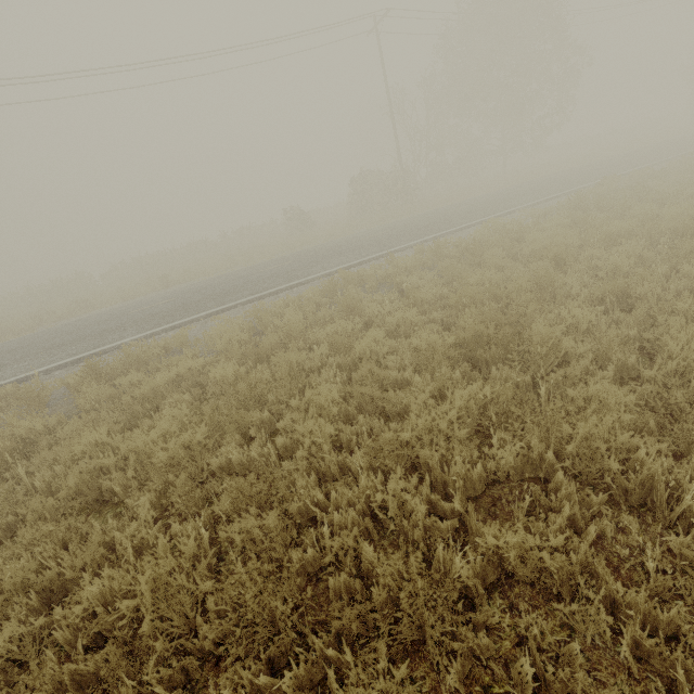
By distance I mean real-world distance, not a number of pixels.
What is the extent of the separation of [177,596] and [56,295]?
3053cm

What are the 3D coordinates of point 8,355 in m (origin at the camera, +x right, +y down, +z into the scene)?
(-10.93, 0.26, 11.20)

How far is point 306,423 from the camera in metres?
3.87

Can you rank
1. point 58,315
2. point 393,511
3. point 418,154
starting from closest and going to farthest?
point 393,511, point 58,315, point 418,154

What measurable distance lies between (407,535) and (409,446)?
0.79 metres

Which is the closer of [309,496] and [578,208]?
[309,496]

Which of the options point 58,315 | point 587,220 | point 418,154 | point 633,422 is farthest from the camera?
point 418,154

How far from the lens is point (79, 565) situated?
10.2 ft

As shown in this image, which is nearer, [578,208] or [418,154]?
[578,208]

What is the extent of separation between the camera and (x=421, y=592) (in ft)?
6.55

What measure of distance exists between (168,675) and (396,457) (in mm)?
2349

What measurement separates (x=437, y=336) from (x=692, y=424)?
2700mm

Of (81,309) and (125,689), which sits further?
(81,309)

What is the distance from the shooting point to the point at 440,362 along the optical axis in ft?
15.6

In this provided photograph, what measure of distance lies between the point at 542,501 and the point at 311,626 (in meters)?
2.04

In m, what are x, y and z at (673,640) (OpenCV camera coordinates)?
(1.93, 1.73, 2.04)

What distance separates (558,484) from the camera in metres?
2.66

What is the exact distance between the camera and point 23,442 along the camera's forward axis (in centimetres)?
571

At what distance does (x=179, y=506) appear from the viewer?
362cm

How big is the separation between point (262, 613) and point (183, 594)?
66 centimetres

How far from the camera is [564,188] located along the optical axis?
1659cm
